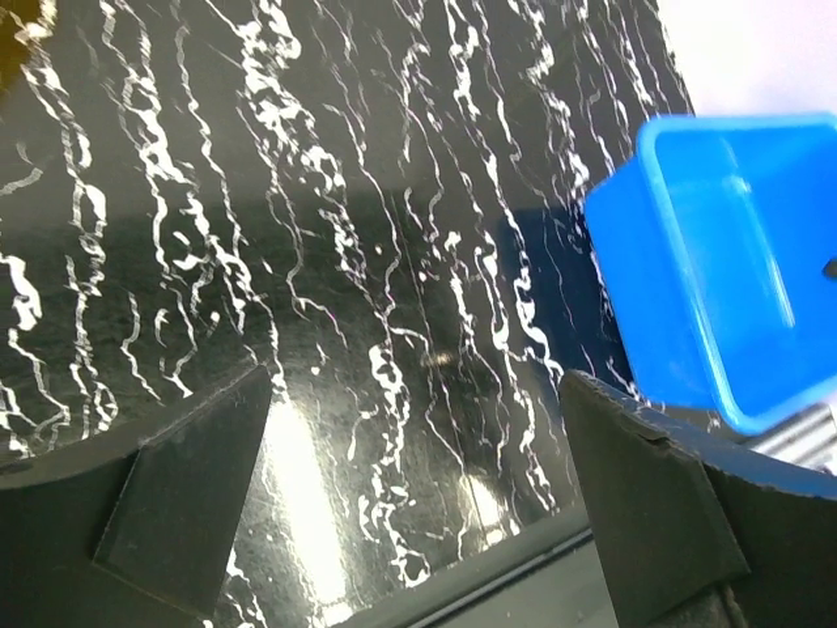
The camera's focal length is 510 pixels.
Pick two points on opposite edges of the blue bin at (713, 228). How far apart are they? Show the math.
Physical span ≈ 29.6 cm
Opposite edges: (710, 118), (710, 407)
Apparent span = 407 - 118 = 289 px
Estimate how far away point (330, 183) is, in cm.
46.6
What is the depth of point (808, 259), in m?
0.690
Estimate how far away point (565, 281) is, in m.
0.562
